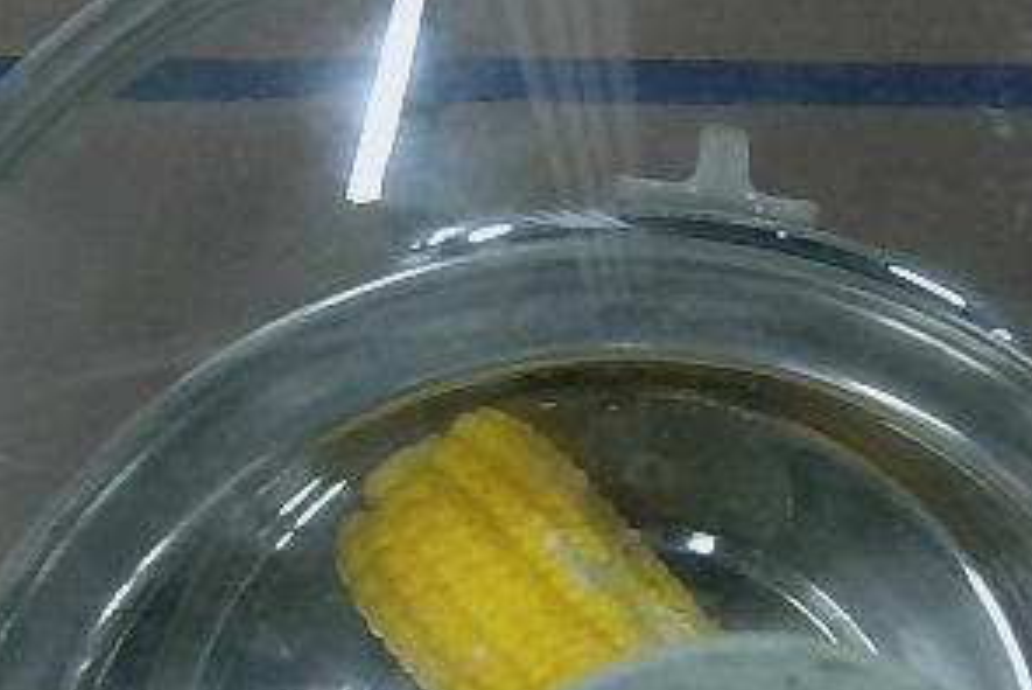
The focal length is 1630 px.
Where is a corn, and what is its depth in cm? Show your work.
Pixel: (488, 565)
Opposite edges: (406, 663), (604, 497)
Size in the image = √((604 - 406)² + (663 - 497)²) = 258 px
Actual size ≈ 4.8 cm
Distance from the camera = focal length · actual size / size in the image = 1630 · 4.8 / 258 = 30.3 cm
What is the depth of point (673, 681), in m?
0.16
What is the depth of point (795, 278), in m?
0.25
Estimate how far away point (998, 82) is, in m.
0.38
